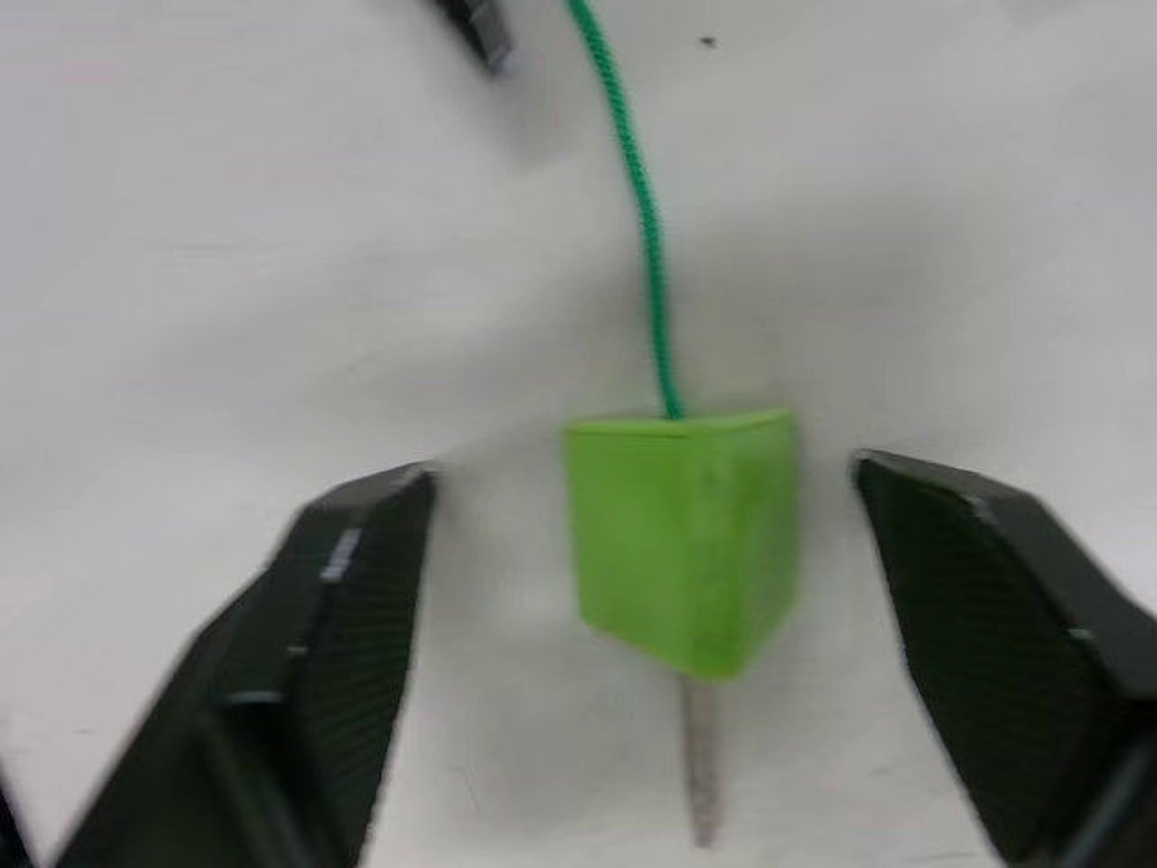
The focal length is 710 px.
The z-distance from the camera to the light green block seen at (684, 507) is 84 mm.
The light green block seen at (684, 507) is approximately 30 mm in width.
